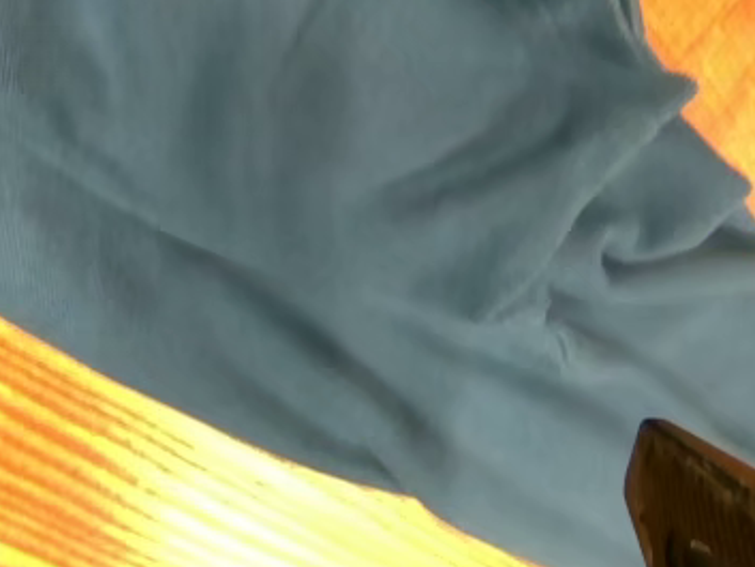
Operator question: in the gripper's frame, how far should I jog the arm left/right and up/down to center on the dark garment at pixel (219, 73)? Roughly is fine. Left 0.02 m and up 0.02 m.
